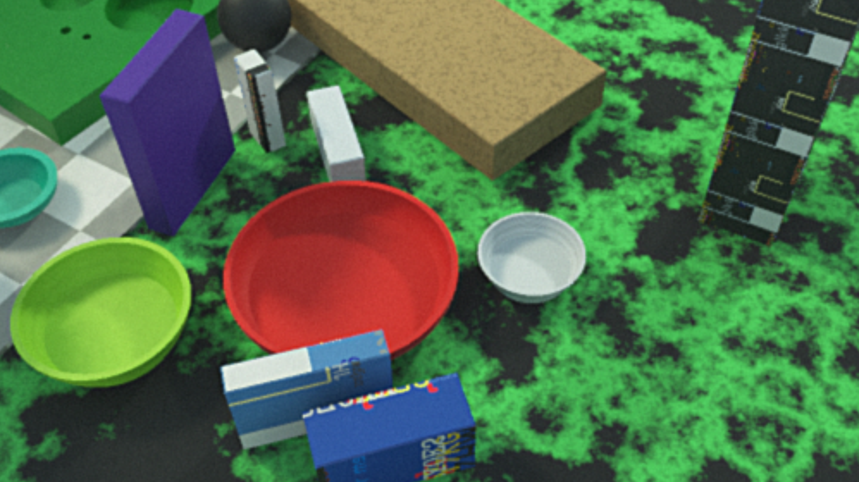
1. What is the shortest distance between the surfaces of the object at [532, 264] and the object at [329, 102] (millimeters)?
Roughly 74 millimeters.
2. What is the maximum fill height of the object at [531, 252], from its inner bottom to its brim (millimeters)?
Roughly 11 millimeters.
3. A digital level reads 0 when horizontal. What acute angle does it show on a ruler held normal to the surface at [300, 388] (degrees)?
Roughly 0 degrees.
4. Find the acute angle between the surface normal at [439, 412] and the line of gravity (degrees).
Roughly 0 degrees.
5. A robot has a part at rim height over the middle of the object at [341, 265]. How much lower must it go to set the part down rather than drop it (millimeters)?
Roughly 14 millimeters.
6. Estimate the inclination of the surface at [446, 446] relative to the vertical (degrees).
Roughly 0 degrees.
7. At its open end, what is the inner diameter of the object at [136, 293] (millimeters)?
Roughly 74 millimeters.
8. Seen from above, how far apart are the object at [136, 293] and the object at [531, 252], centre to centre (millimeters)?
Roughly 200 millimeters.
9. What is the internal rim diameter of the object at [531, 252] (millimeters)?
Roughly 49 millimeters.
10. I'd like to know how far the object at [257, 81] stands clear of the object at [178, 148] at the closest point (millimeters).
Roughly 14 millimeters.
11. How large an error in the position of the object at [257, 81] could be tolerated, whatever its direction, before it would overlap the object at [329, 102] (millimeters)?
Roughly 17 millimeters.
